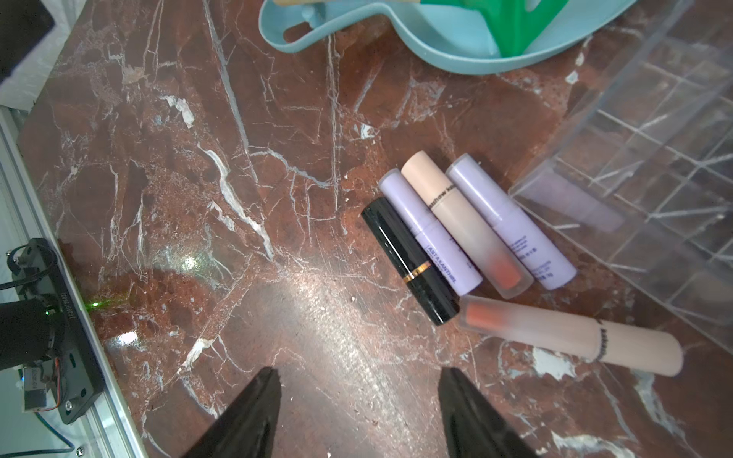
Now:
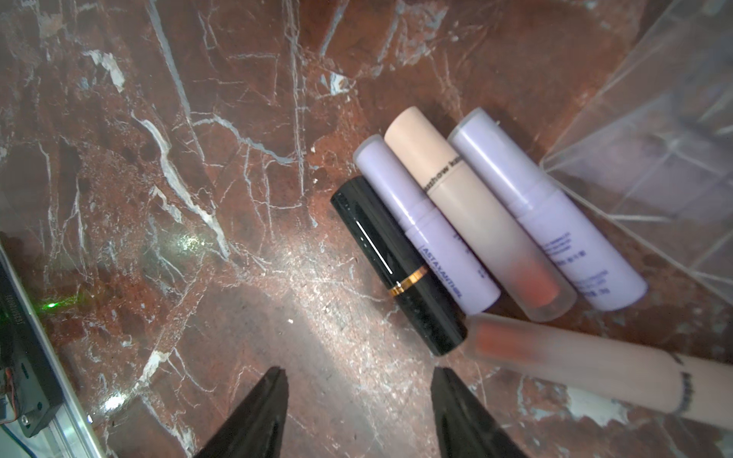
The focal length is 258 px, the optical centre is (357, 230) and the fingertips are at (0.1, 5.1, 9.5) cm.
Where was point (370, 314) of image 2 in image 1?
[387, 301]
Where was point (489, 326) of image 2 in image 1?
[475, 303]
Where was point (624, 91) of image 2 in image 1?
[560, 145]
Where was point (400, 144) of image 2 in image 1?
[412, 175]
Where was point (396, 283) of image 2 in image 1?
[408, 272]
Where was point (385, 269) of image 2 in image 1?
[400, 263]
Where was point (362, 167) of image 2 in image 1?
[384, 190]
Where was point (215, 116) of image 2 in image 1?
[269, 149]
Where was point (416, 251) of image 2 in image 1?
[423, 250]
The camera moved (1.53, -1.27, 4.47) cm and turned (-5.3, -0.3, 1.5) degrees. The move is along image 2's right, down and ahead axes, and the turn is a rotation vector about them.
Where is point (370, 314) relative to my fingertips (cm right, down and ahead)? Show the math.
In image 1: (387, 301)
Lens distortion: small
Without the rotation = (387, 301) rotated by (5.3, 0.3, -1.5) degrees = (389, 275)
Disparity in y = 275 - 314 = -39 px
Pixels from centre = 275 - 230 = 45 px
Depth = (focal length * move down - pixels from centre * move ahead) / disparity = (258 * (-1.27) - 45 * 4.47) / (-39) = (-327.66 - 201.15) / (-39) = -528.81 / (-39) = 13.6 cm
Right of the camera: about 0.7 cm
Down from the camera: about 4.1 cm
Offset = (right, down, depth) - fingertips = (0.7, 4.1, 13.6) - (0.1, 5.1, 9.5) = (0.6, -1.0, 4.1) cm
Would the fingertips close on that exact spot? no
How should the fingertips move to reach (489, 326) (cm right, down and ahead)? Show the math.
In image 1: (475, 303)
Lens distortion: small
Without the rotation = (475, 303) rotated by (5.3, 0.3, -1.5) degrees = (476, 275)
Disparity in y = 275 - 326 = -51 px
Pixels from centre = 275 - 230 = 45 px
Depth = (focal length * move down - pixels from centre * move ahead) / disparity = (258 * (-1.27) - 45 * 4.47) / (-51) = (-327.66 - 201.15) / (-51) = -528.81 / (-51) = 10.4 cm
Right of the camera: about 5.3 cm
Down from the camera: about 3.6 cm
Offset = (right, down, depth) - fingertips = (5.3, 3.6, 10.4) - (0.1, 5.1, 9.5) = (5.2, -1.5, 0.9) cm
Would the fingertips close on that exact spot? no
